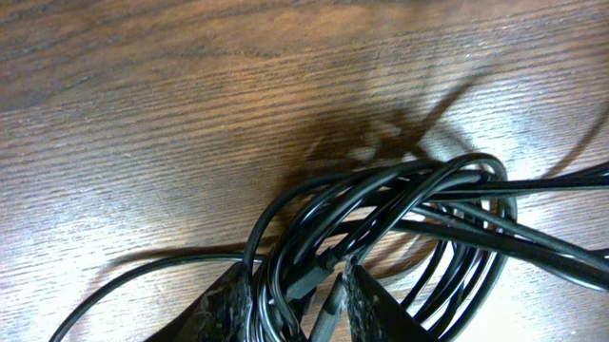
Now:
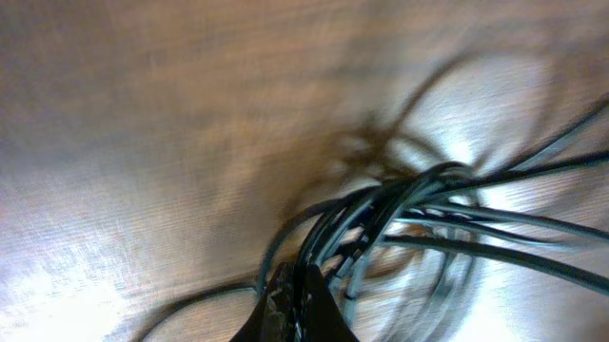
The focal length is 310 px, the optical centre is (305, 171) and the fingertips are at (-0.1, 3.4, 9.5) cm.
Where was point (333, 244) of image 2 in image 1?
[332, 224]
